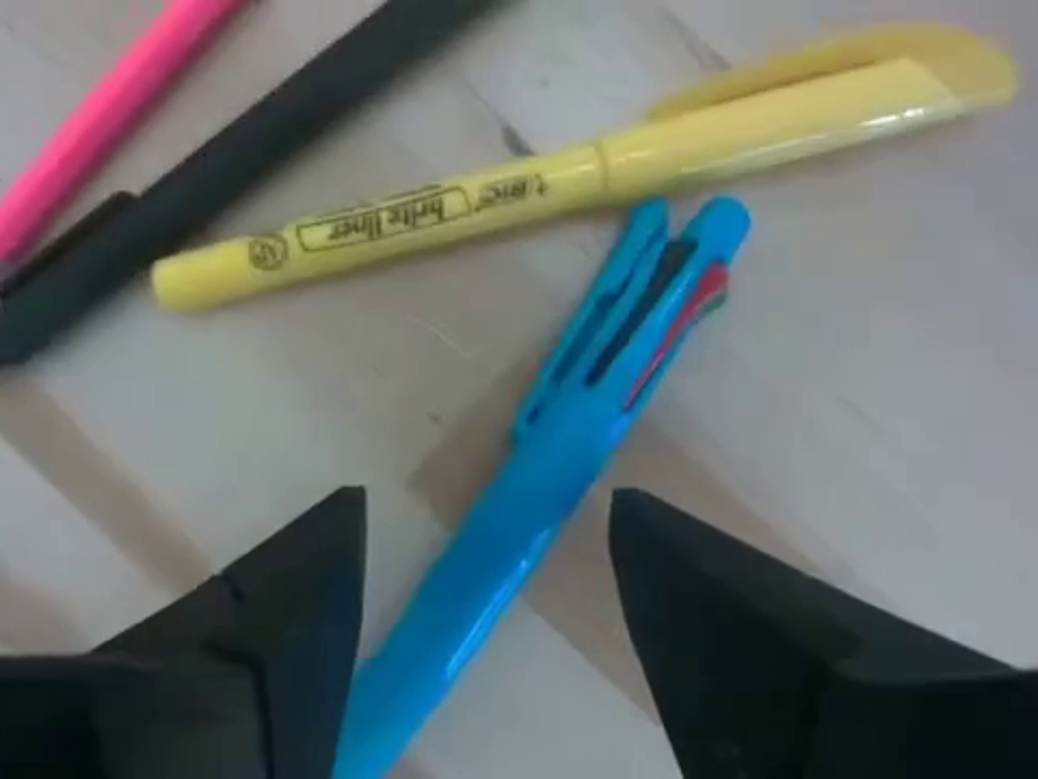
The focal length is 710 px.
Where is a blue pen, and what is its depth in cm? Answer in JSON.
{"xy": [660, 284], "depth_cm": 11.0}
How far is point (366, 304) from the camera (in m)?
0.122
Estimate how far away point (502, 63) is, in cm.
11.9
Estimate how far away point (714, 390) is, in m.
0.120
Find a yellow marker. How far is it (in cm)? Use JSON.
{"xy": [889, 78], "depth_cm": 10.6}
